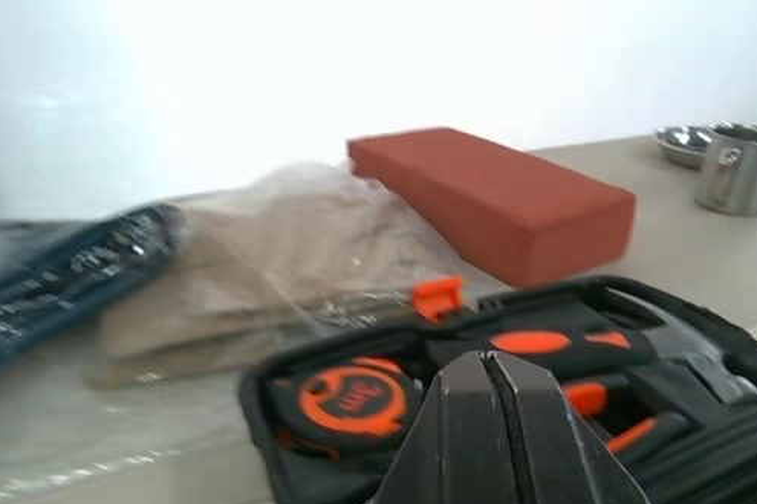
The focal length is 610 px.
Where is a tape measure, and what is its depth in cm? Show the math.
Position in the image: (357, 405)
Edges: (284, 427), (418, 391)
Span in the image = sqrt((418 - 284)**2 + (427 - 391)**2) = 139 px
Actual span ~ 5.9 cm
Depth = focal length * actual span / span in the image = 610 * 5.9 / 139 = 25.9 cm
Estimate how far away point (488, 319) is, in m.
0.317
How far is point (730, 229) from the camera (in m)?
0.541
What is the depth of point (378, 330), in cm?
30.0
